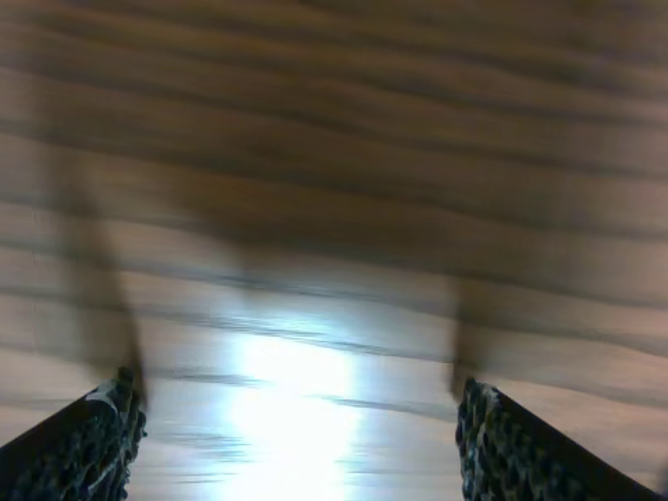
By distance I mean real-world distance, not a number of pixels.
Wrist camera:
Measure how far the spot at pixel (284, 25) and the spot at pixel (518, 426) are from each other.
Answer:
about 3 inches
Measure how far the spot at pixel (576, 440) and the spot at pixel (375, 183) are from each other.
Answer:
about 3 inches
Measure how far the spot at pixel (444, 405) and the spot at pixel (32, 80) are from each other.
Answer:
about 4 inches
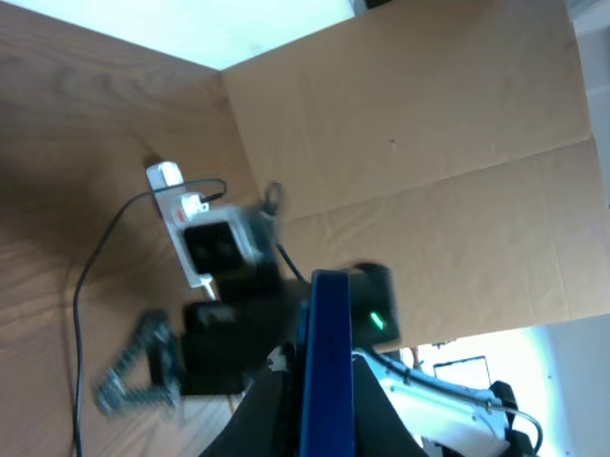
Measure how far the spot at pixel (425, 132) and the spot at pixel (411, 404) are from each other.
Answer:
about 27 inches
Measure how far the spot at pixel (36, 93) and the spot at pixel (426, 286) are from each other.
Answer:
about 33 inches
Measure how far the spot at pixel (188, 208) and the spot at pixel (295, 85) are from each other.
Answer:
about 19 inches
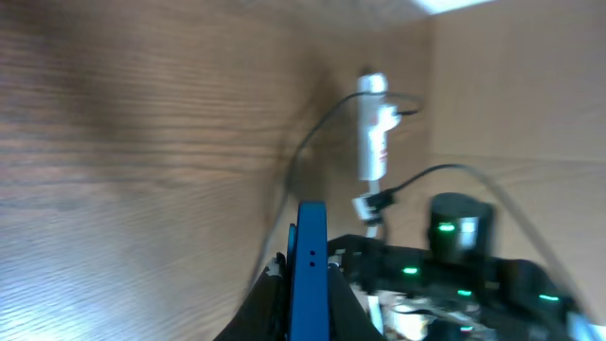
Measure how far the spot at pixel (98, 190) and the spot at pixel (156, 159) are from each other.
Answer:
about 2 inches
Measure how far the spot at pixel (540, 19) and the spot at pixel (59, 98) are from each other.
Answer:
about 37 inches
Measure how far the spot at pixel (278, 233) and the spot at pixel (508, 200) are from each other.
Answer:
about 27 inches
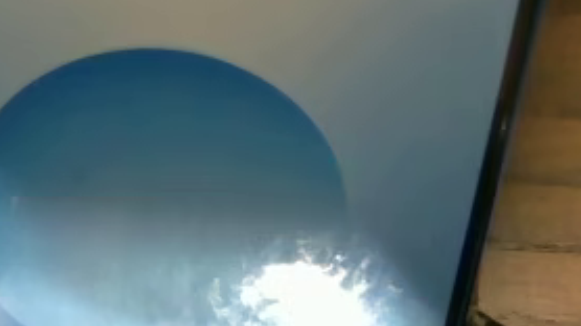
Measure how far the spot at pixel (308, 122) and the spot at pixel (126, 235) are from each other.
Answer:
about 1 inch
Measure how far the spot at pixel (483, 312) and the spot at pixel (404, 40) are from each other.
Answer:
about 2 inches
